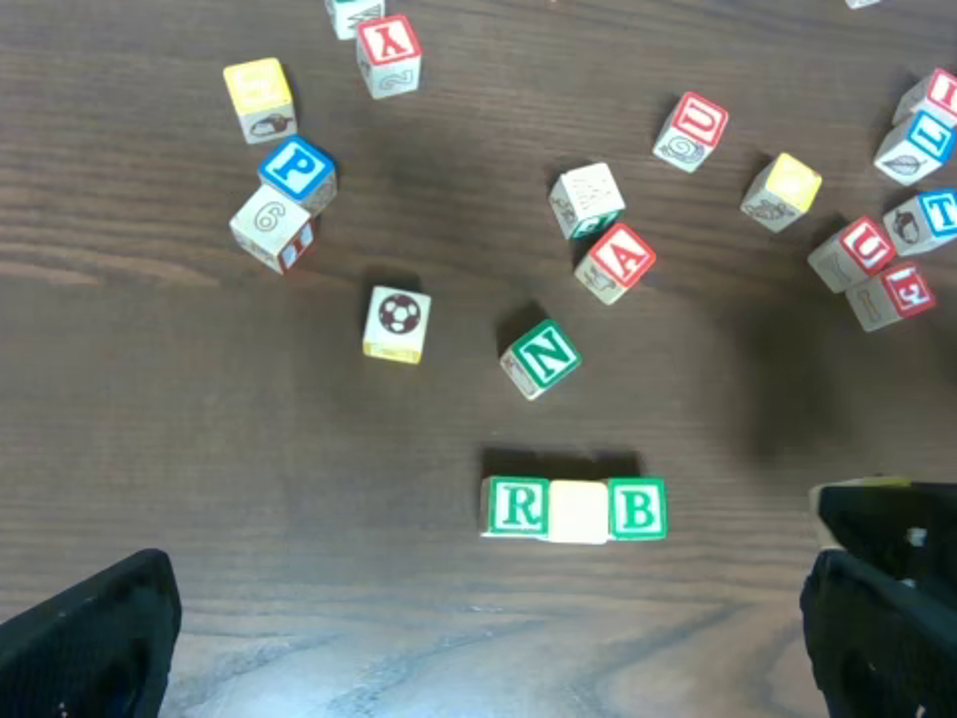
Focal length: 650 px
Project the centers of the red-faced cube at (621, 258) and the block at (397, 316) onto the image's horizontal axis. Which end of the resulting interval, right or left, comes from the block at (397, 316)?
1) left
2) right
1
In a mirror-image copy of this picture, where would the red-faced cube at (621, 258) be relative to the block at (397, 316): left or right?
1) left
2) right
1
